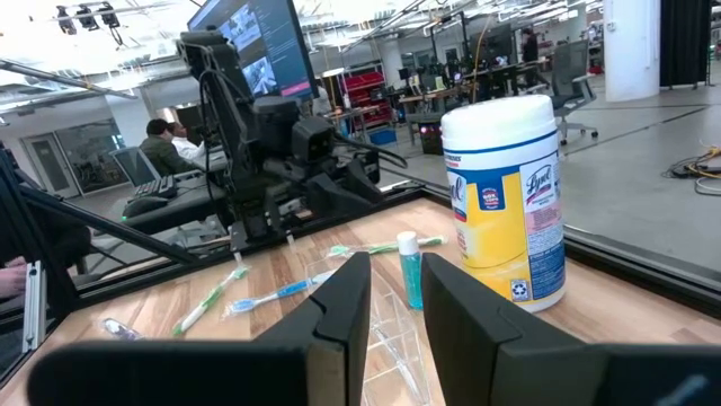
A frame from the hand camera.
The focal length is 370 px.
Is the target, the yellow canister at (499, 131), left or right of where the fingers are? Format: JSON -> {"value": "right"}
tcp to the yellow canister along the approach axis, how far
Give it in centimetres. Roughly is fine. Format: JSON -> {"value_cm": 23}
